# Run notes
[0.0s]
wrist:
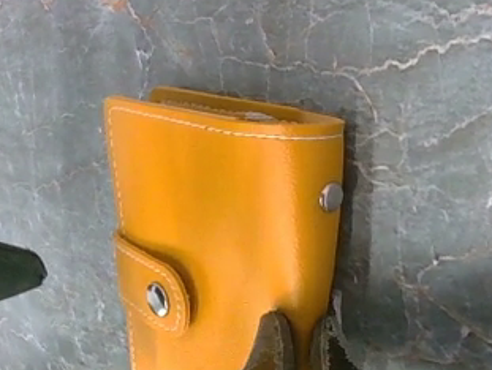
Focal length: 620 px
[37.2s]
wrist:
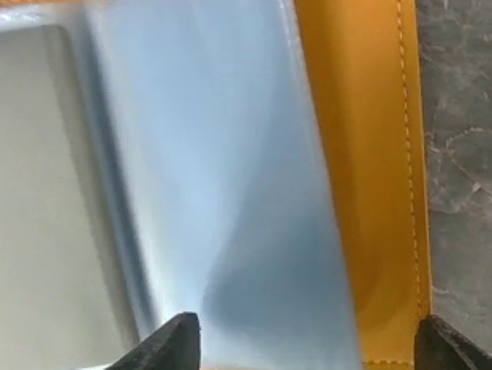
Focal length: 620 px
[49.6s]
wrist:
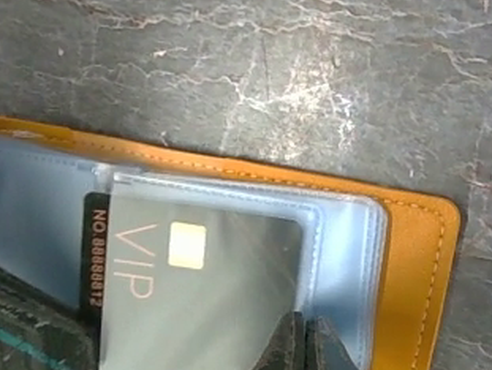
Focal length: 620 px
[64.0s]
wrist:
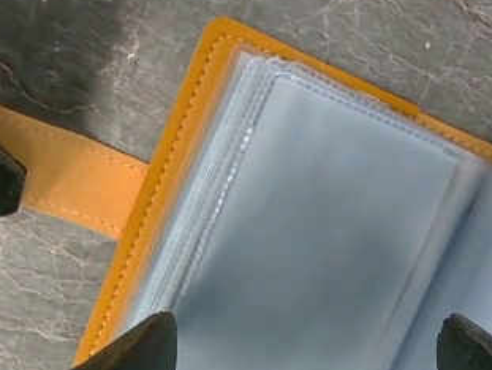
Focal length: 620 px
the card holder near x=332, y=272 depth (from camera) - 156 mm
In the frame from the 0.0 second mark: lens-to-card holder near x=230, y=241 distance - 148 mm
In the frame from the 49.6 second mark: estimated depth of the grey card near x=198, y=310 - 155 mm
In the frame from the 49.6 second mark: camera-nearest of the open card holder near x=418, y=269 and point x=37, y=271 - The open card holder near x=418, y=269
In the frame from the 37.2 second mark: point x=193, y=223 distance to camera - 160 mm
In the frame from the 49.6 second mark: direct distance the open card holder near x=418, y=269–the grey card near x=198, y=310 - 55 mm
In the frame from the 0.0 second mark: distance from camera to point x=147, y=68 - 196 mm
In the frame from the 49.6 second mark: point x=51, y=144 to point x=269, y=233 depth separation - 27 mm
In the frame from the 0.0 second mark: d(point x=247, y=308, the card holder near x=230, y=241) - 17 mm
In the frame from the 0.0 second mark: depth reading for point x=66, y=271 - 267 mm
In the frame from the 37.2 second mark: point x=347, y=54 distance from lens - 161 mm
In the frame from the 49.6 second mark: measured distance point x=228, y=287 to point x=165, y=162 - 36 mm
